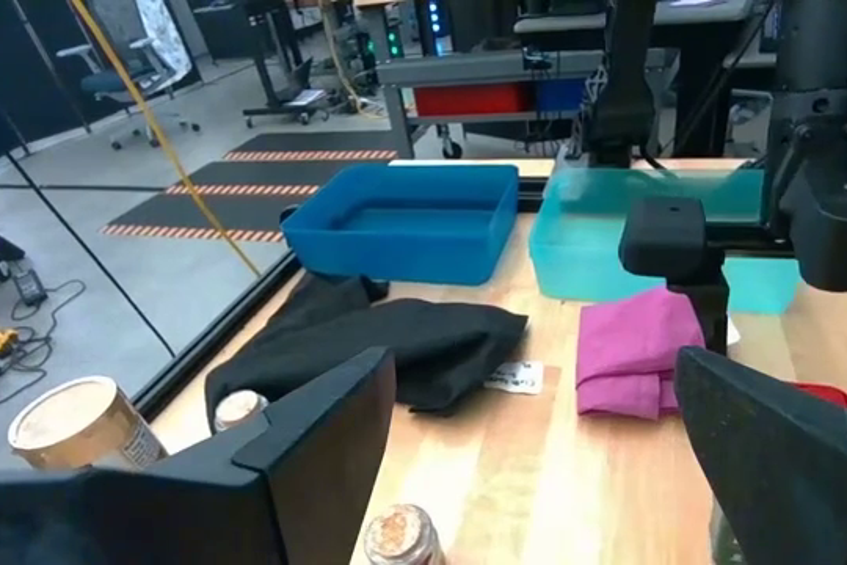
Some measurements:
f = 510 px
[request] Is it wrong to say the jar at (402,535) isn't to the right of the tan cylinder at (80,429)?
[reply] yes
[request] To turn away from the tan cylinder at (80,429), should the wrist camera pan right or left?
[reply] right
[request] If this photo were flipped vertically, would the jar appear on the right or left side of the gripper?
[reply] left
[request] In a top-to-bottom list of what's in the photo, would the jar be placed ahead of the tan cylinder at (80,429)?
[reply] no
